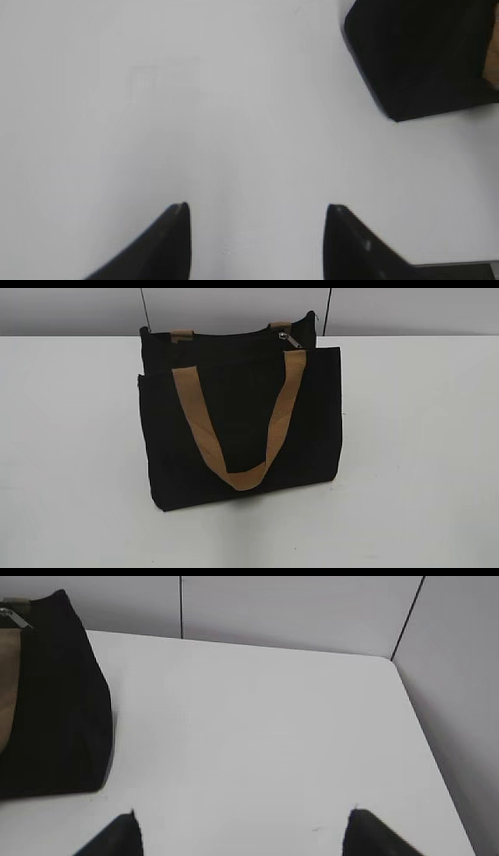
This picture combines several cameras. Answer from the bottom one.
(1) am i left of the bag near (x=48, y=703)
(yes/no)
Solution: no
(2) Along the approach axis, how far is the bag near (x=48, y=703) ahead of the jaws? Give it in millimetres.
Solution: 317
